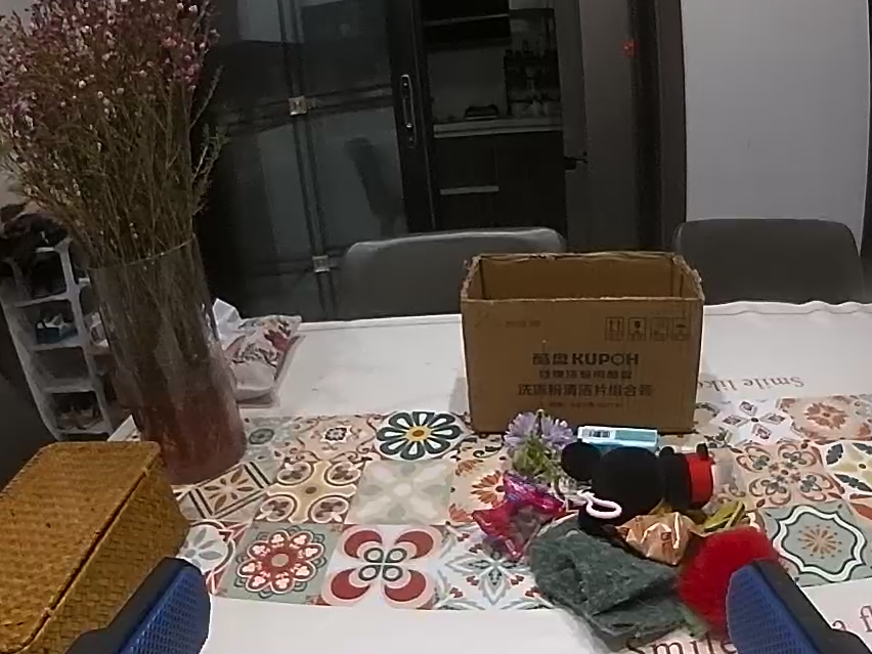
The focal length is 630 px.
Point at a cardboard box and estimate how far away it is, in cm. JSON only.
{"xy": [585, 338], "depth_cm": 58.9}
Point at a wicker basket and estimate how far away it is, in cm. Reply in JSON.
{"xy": [74, 531], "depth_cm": 41.2}
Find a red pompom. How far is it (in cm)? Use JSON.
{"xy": [722, 555], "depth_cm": 39.4}
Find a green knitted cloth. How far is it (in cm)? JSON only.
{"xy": [619, 592], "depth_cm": 40.0}
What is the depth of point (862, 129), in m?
1.469
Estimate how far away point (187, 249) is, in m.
0.560
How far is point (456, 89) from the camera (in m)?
3.640
